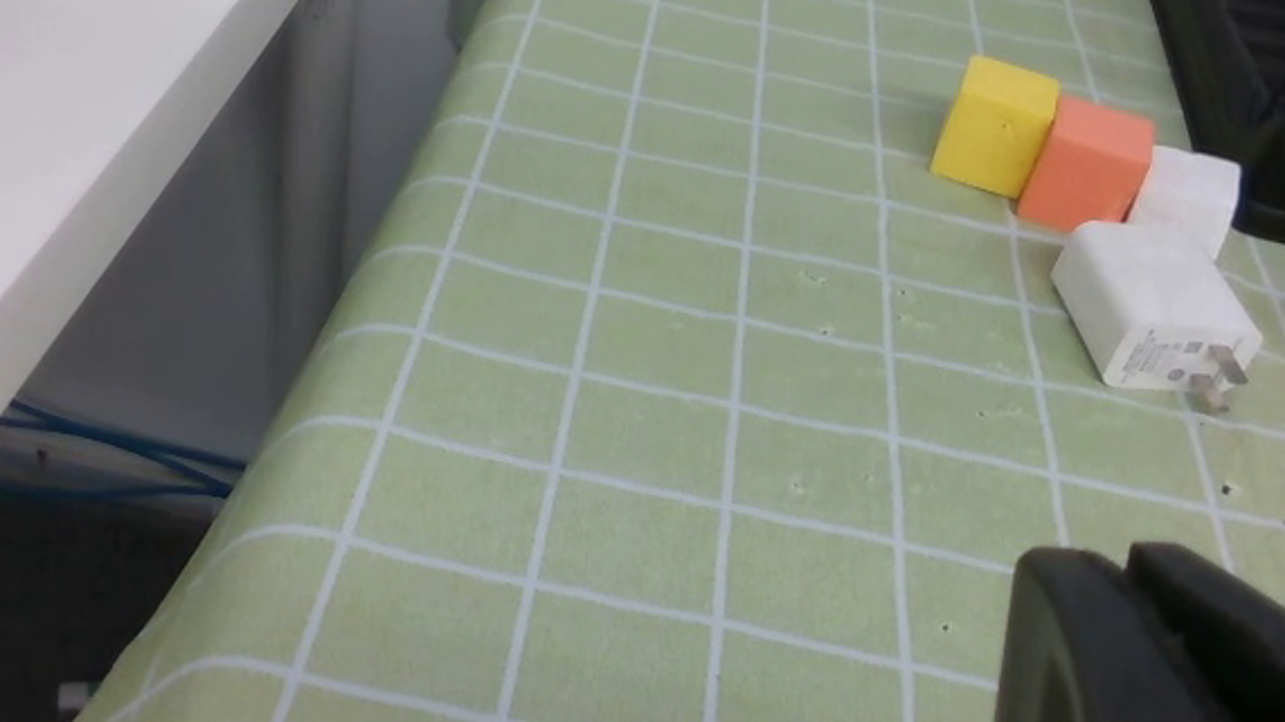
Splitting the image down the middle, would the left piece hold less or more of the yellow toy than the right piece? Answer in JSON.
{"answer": "less"}

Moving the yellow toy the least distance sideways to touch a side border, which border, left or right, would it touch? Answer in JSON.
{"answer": "right"}

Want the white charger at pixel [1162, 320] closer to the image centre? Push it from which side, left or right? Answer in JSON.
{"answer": "right"}

